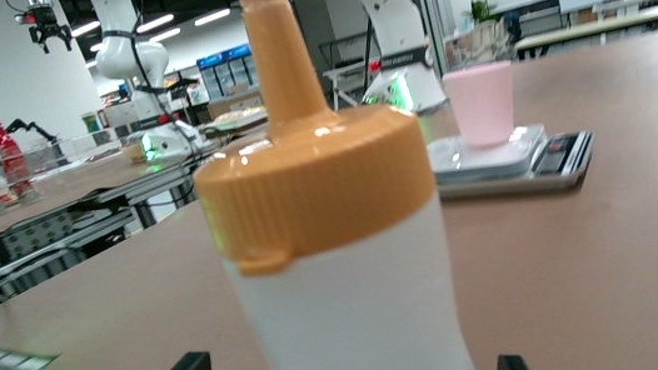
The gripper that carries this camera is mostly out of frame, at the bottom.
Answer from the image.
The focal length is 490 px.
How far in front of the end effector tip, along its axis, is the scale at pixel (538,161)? 34.0 centimeters
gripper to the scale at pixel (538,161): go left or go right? right
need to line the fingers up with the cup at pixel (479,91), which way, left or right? right
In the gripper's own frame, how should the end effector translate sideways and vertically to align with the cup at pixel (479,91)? right by 11.0 centimeters, up by 12.1 centimeters
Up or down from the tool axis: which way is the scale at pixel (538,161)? up
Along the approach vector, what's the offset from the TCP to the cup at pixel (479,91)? 36.4 centimeters
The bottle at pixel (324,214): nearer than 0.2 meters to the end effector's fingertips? yes
